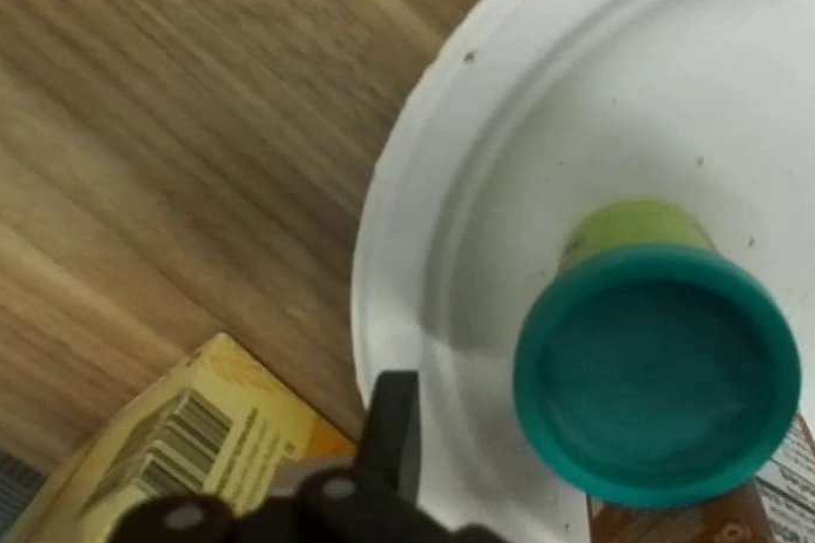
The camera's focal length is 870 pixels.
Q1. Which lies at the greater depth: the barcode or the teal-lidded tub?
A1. The barcode.

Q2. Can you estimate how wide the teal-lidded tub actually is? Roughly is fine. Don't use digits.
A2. Five centimetres.

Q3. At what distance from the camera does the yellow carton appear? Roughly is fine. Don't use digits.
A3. Nineteen centimetres.

